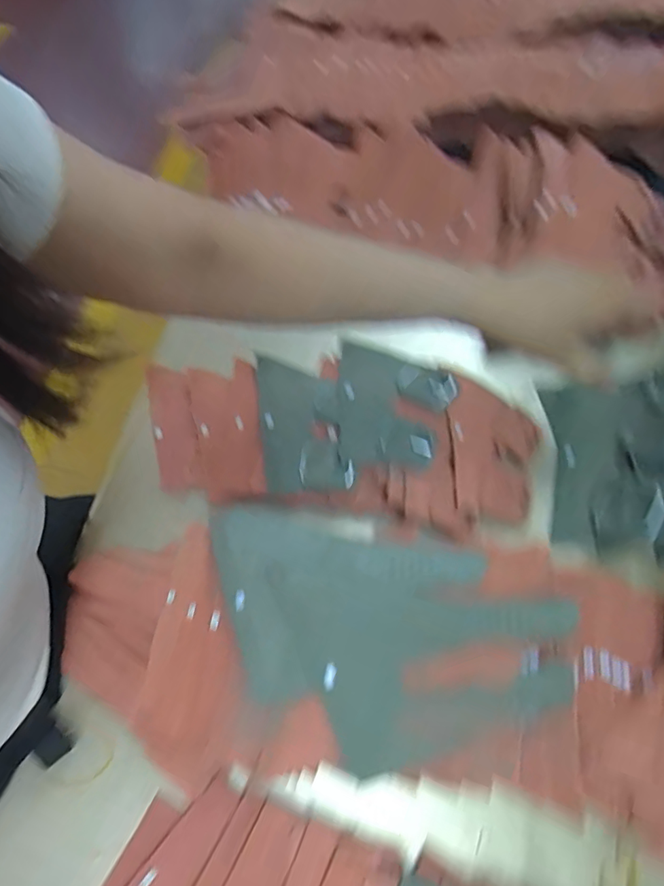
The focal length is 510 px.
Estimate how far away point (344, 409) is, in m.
0.449
